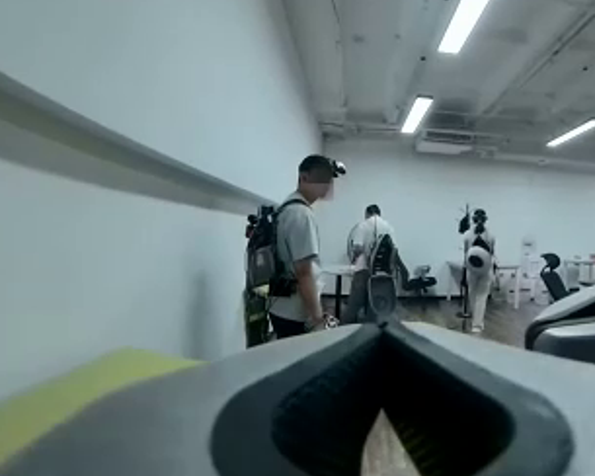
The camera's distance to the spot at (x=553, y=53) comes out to one hundred ninety-nine centimetres.
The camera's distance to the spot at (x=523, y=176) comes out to four hundred seventeen centimetres.
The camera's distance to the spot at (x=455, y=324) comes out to three hundred seventy centimetres.
